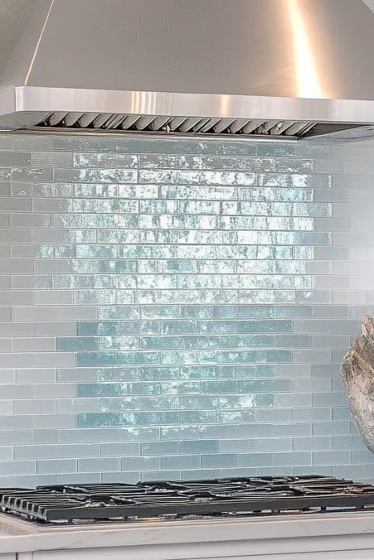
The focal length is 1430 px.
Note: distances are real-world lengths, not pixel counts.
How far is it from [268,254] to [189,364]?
39cm

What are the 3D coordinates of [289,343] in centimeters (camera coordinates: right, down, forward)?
(29, 18, 405)

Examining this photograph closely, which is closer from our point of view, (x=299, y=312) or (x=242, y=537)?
(x=242, y=537)

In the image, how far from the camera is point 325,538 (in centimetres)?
329

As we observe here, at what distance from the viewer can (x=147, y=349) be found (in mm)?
3909

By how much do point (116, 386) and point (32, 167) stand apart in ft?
2.07

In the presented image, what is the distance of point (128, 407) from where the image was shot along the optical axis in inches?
153

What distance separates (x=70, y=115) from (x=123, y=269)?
61cm

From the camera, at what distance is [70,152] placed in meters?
3.84

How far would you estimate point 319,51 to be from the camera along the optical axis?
346cm

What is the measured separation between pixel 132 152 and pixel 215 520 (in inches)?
44.5

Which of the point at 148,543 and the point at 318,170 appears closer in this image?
the point at 148,543

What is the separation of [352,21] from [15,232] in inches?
40.7

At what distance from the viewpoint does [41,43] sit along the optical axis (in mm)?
3208

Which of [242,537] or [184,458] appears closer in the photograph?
[242,537]

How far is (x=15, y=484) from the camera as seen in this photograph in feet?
12.4

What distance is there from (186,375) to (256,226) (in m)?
0.47

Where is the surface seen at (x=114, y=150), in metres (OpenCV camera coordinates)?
(-0.20, -0.35, 3.87)

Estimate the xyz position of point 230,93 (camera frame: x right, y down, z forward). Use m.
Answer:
(0.10, -0.43, 3.27)

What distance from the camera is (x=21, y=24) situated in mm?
3355

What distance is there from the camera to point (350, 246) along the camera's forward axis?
4.12m
